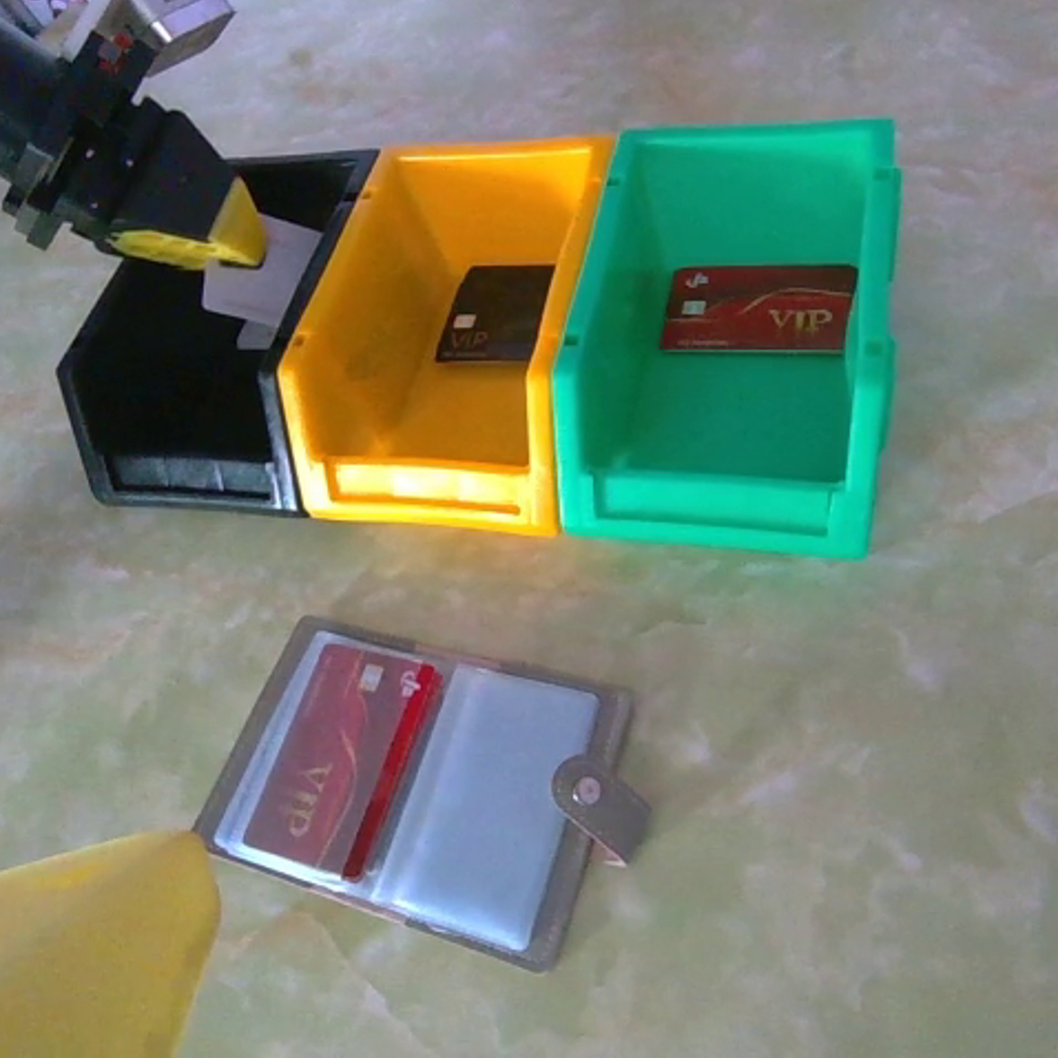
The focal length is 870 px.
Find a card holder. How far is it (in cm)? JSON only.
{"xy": [415, 782], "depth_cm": 33.5}
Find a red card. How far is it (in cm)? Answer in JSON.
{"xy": [740, 306], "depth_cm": 41.6}
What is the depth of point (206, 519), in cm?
43.4
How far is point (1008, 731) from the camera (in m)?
0.31
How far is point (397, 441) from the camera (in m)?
0.42
